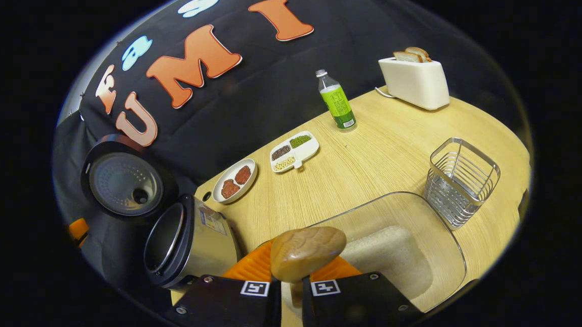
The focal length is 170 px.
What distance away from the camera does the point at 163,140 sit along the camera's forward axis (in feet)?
1.96

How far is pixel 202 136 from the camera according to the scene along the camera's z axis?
0.64 metres

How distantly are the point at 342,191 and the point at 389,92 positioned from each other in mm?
448

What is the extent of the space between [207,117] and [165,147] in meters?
0.30

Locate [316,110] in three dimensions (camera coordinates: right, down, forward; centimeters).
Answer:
(10.7, -25.7, 64.9)

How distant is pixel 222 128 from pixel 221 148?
11.4 cm

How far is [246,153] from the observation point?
737 millimetres

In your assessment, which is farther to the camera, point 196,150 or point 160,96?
point 196,150

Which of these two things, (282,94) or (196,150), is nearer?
(282,94)

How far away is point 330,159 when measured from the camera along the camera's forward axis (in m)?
0.40

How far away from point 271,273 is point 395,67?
56.2cm

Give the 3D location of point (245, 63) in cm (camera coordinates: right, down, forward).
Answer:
(-17.0, -42.8, 48.1)

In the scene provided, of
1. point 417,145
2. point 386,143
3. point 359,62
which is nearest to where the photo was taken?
point 417,145

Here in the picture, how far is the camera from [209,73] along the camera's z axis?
0.47 metres

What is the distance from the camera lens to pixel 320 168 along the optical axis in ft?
1.32

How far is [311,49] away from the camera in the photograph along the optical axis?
47.4cm

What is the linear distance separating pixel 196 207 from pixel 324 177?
0.29 m

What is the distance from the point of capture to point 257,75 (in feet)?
1.72

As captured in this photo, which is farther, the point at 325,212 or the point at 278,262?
the point at 325,212

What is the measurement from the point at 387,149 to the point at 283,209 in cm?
28.6

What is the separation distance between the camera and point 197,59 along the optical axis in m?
0.42

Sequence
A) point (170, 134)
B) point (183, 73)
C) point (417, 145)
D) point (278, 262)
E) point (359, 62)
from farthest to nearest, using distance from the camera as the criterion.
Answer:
point (170, 134) > point (359, 62) > point (183, 73) > point (417, 145) > point (278, 262)

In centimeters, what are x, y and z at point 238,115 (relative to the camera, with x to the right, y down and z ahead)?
(-21.7, -22.4, 61.6)
